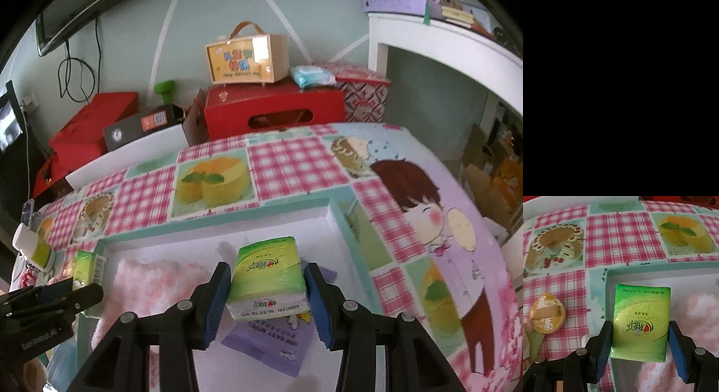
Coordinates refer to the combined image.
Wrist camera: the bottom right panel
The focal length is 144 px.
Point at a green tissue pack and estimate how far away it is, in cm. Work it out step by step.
Position in the image: (641, 322)
Opposite edges: (613, 321), (668, 325)
Size in the image = sqrt((668 - 613)^2 + (325 - 321)^2) = 55 px
Physical size: about 4.3 cm
Depth = focal length * physical size / size in the image = 144 * 4.3 / 55 = 11.3 cm
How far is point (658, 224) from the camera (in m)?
0.250
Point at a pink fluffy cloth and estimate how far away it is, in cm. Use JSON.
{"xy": [714, 314], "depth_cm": 12.1}
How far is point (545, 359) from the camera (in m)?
0.064
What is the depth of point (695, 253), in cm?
22.7
